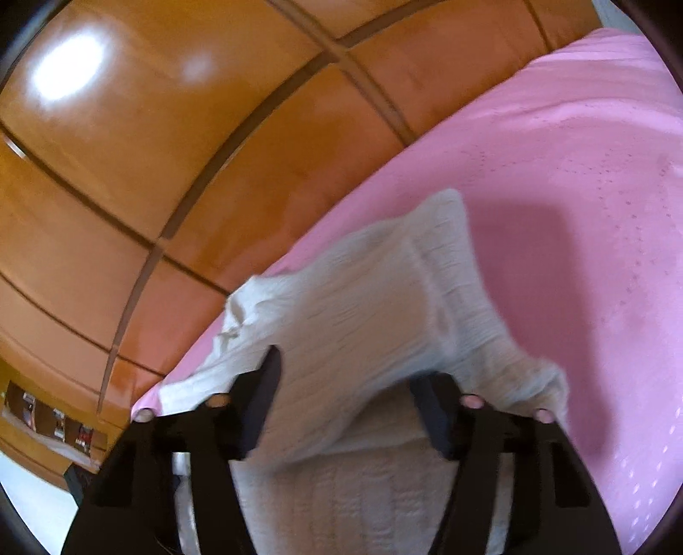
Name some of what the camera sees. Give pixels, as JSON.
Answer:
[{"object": "white ribbed knit garment", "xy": [363, 299]}, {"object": "pink cover", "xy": [576, 214]}]

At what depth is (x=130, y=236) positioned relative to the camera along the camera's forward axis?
0.30 m

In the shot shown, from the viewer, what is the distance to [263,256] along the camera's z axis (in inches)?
15.48

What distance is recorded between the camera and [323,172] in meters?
0.34

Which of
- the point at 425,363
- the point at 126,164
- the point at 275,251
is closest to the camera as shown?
the point at 425,363

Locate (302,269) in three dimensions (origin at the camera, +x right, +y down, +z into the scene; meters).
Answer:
(-0.038, -0.012, 0.268)

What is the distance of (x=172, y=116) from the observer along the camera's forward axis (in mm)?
222

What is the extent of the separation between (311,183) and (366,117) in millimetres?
118

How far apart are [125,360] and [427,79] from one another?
794 millimetres

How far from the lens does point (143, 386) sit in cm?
52.2

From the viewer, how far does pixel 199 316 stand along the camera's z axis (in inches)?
17.15

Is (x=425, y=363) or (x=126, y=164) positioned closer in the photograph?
(x=425, y=363)

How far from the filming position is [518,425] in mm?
65

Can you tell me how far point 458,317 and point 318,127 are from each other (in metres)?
0.29

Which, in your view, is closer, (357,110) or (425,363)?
(425,363)

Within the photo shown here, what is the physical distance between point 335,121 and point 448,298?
27.4 centimetres

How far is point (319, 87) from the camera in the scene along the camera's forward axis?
25.6 centimetres

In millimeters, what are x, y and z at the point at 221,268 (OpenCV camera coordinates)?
(-184, -21, 384)
